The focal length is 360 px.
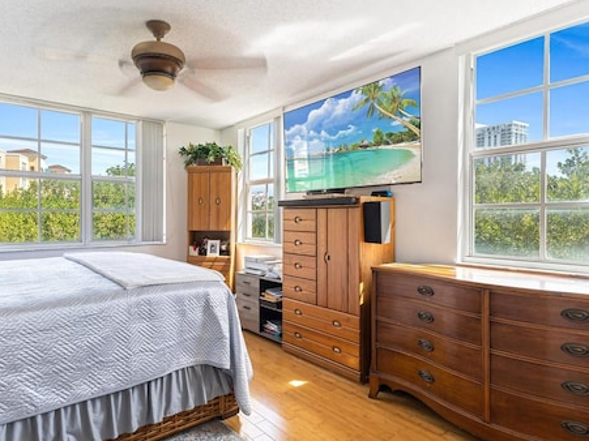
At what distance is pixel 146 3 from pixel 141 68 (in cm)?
37

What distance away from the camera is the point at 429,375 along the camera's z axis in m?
2.35

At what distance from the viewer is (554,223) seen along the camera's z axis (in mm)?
2580

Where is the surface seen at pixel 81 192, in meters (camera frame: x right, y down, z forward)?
(-2.57, -0.34, 4.06)

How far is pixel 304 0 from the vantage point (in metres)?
2.16

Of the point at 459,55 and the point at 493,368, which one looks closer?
the point at 493,368

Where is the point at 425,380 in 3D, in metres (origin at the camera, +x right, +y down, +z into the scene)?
(0.78, 0.99, 2.38)

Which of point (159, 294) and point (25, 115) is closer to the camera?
point (159, 294)

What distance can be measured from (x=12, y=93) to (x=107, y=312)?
3183 millimetres

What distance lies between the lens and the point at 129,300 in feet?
5.81

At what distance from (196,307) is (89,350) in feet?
1.94

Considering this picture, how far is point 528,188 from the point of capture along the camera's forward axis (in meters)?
2.68

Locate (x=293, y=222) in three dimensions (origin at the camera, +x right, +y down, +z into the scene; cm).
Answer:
(-4, 2, 340)

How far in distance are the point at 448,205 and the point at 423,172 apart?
0.32 metres

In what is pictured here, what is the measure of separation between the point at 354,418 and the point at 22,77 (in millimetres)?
3887

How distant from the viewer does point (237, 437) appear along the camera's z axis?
2011 millimetres

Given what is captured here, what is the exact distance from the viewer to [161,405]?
1.86m

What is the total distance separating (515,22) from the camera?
262 centimetres

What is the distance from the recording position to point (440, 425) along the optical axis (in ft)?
7.55

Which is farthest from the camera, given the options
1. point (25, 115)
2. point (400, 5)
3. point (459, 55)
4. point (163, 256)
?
point (163, 256)

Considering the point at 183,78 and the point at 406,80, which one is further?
the point at 406,80

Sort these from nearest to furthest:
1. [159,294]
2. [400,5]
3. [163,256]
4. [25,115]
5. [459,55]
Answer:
[159,294]
[400,5]
[459,55]
[25,115]
[163,256]

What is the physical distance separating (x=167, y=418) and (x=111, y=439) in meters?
0.31
